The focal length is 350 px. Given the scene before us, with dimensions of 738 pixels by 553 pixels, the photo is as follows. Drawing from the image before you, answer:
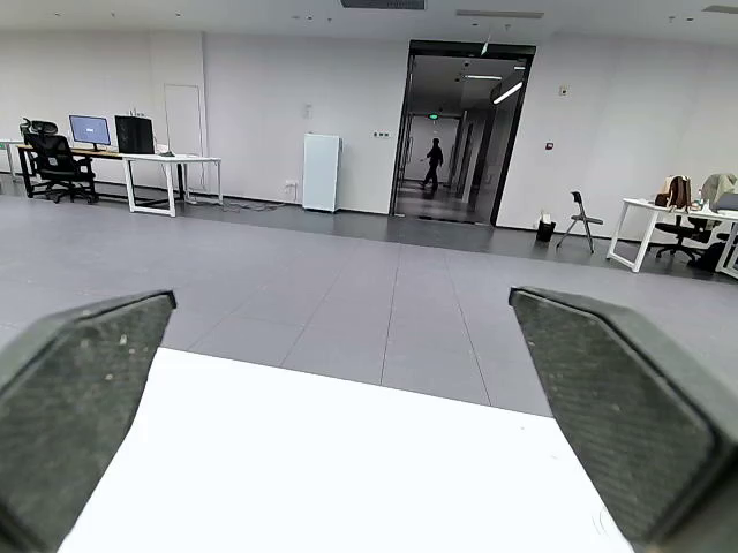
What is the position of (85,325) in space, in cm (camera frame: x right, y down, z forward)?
(-5.3, 0.7, 6.7)

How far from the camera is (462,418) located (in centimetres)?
40.9

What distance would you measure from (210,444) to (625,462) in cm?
37.2

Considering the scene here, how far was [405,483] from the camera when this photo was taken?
328 mm

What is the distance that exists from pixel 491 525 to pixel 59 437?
1.107ft

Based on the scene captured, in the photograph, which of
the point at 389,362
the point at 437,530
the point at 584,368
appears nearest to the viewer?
the point at 584,368

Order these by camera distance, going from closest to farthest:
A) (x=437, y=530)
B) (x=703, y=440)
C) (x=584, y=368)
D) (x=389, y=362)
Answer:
(x=703, y=440), (x=584, y=368), (x=437, y=530), (x=389, y=362)

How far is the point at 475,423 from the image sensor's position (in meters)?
0.405

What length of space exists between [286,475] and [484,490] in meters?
0.186

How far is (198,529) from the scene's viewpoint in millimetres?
276

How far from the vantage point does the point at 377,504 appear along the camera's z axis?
308 mm

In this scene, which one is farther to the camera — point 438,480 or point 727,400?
point 438,480

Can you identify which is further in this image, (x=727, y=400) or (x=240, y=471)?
(x=240, y=471)

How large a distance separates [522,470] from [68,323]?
1.304 ft

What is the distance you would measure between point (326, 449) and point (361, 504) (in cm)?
6.4

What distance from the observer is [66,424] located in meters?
0.063

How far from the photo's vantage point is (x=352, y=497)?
1.023 ft

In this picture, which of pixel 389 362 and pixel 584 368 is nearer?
pixel 584 368

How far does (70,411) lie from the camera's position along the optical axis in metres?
0.064

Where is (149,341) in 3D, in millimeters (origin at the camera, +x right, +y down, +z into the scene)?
(-54, 13, 89)

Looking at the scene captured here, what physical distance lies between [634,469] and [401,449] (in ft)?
1.083

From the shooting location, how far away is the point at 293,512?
295 mm

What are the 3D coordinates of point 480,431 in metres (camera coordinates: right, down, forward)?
(0.132, 0.160, 0.394)
